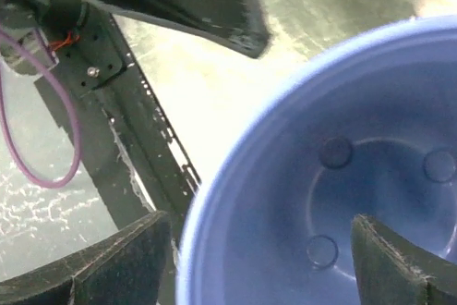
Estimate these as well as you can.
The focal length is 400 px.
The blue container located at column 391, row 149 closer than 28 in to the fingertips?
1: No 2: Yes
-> 2
